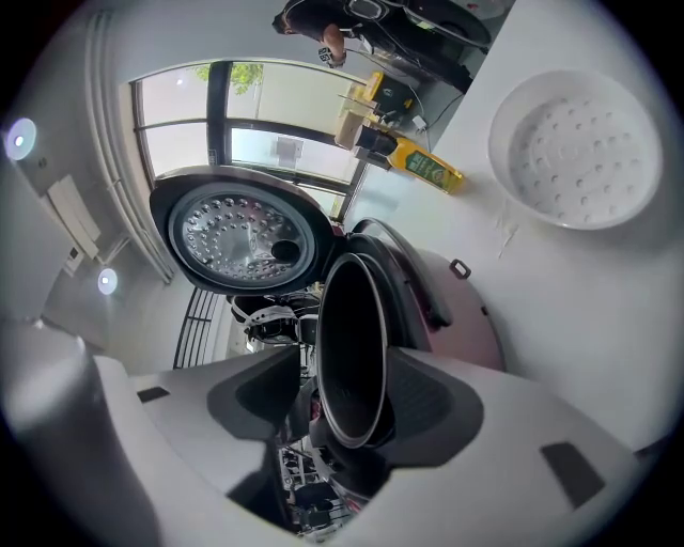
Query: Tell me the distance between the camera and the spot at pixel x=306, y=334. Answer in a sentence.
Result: Relative to the camera, the spot at pixel x=306, y=334 sits at a depth of 117.9 cm.
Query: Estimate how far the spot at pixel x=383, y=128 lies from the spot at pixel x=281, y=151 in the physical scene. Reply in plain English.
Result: Straight-line distance, the spot at pixel x=281, y=151 to the spot at pixel x=383, y=128: 166.4 cm.
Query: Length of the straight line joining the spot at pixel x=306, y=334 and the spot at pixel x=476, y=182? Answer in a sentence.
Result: As the crow flies, the spot at pixel x=306, y=334 to the spot at pixel x=476, y=182 is 127.5 cm.
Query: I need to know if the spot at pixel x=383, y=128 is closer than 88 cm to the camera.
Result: No
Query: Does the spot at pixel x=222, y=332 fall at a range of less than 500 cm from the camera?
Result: Yes
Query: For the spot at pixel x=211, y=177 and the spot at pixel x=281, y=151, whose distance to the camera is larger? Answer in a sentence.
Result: Looking at the spot at pixel x=211, y=177 and the spot at pixel x=281, y=151, the one further back is the spot at pixel x=281, y=151.
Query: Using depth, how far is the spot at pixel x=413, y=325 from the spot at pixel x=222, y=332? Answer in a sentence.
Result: The segment joining the spot at pixel x=413, y=325 and the spot at pixel x=222, y=332 has a length of 439.7 cm.
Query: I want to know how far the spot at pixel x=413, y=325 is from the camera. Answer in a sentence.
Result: Along the camera's viewing axis, the spot at pixel x=413, y=325 is 10.1 cm out.
